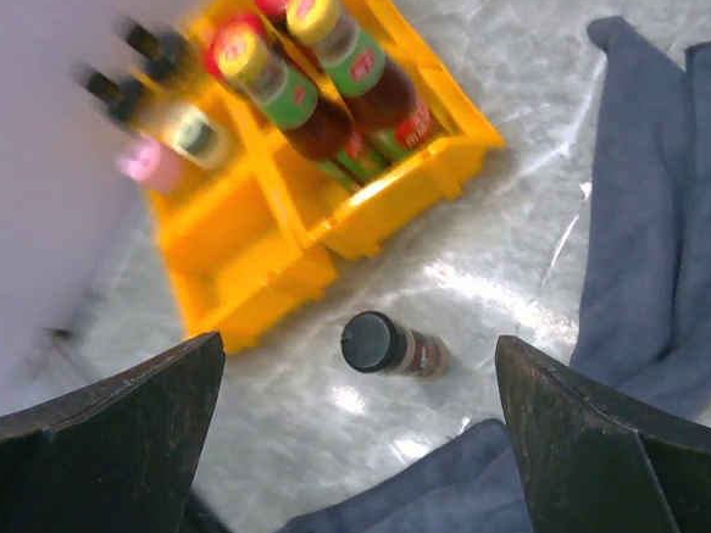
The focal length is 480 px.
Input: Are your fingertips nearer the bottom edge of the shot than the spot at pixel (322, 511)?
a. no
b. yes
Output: a
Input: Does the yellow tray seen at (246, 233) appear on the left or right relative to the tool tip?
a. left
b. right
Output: a
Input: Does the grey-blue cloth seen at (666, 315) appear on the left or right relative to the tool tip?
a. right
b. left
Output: a
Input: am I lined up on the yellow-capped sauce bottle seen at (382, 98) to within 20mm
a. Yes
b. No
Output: b
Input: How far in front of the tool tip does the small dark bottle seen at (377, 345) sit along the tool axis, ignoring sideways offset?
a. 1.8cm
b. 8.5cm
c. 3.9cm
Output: b
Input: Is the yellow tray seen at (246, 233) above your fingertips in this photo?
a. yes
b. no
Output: a
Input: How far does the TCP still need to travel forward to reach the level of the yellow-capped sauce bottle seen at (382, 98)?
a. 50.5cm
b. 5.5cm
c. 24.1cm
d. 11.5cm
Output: c
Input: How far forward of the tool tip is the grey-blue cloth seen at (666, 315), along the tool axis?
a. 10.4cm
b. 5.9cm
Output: a
